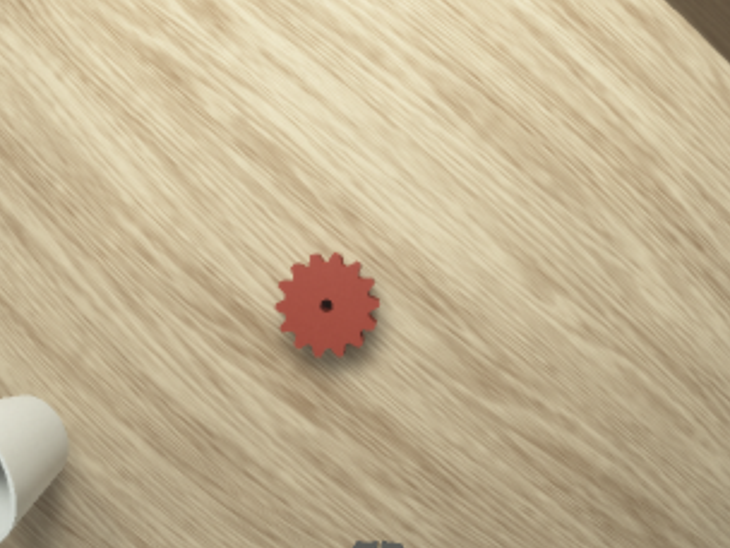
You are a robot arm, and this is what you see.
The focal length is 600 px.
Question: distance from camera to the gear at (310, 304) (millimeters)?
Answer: Approximately 294 mm.

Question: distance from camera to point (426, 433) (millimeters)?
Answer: Approximately 311 mm.

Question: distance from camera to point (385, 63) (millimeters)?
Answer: Approximately 303 mm.

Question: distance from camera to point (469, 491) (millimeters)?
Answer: Approximately 312 mm.

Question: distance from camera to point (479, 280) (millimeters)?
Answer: Approximately 307 mm.

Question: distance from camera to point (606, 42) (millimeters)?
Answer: Approximately 297 mm.

